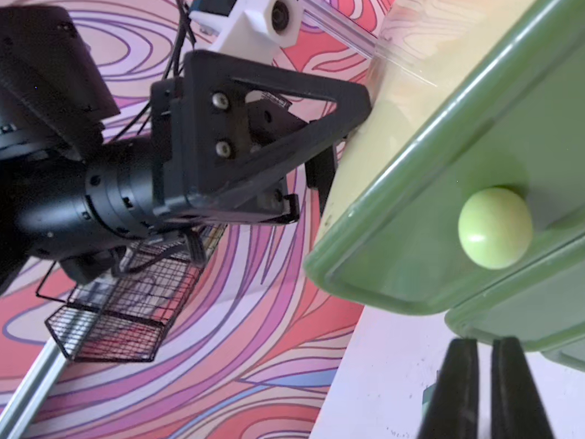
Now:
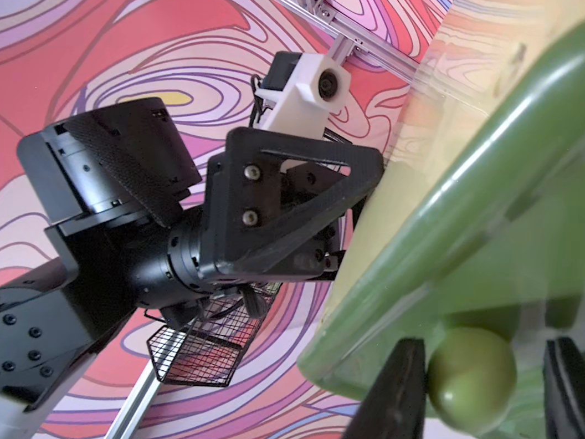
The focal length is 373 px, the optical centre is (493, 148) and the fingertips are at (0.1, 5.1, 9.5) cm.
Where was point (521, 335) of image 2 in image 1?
[532, 194]
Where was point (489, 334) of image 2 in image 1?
[508, 193]
